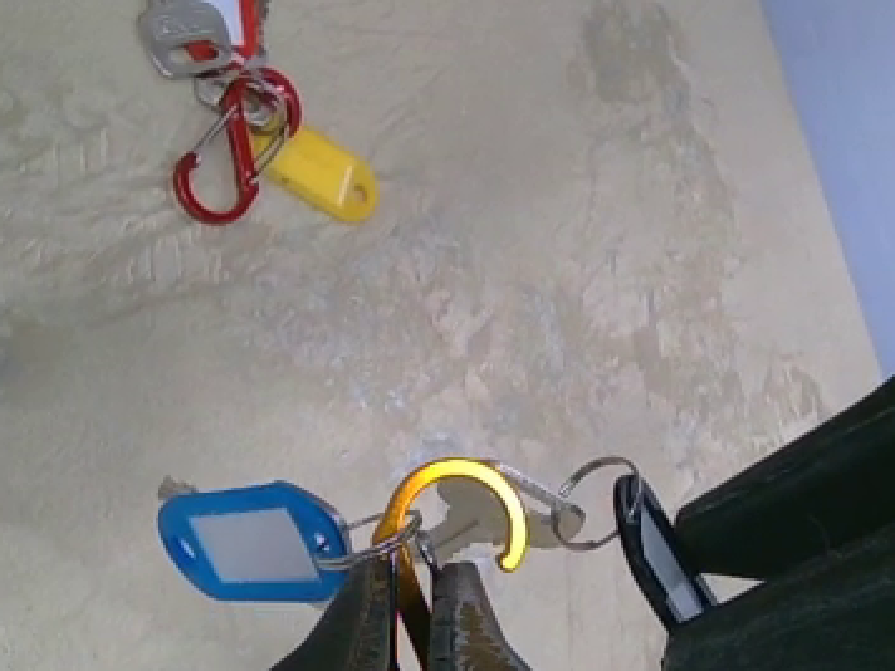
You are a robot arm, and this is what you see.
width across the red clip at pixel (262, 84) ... 1.8cm
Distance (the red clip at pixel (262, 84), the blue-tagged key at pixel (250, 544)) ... 16.2cm
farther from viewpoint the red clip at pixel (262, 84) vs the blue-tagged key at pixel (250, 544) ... the red clip
